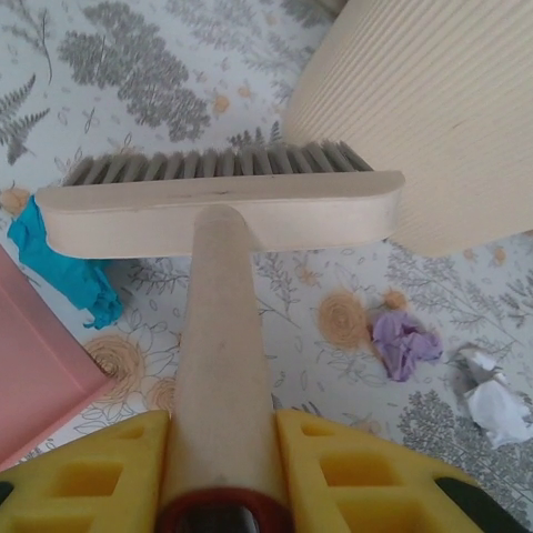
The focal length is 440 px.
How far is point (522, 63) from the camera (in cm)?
19.9
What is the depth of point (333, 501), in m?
0.061
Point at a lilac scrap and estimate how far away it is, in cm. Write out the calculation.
Pixel: (404, 343)
Opposite edges: (383, 312), (417, 362)
Apparent size = √((417 − 383)² + (362 − 312)²) = 60 px
True size ≈ 4.4 cm
Depth = focal length × true size ÷ apparent size = 440 × 4.4 ÷ 60 = 32.3 cm
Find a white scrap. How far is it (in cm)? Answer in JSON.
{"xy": [496, 405], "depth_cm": 30.9}
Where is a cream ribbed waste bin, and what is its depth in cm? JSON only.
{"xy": [446, 111], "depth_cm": 23.8}
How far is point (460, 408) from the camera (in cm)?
33.9
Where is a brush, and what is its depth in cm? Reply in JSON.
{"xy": [219, 204], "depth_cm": 16.9}
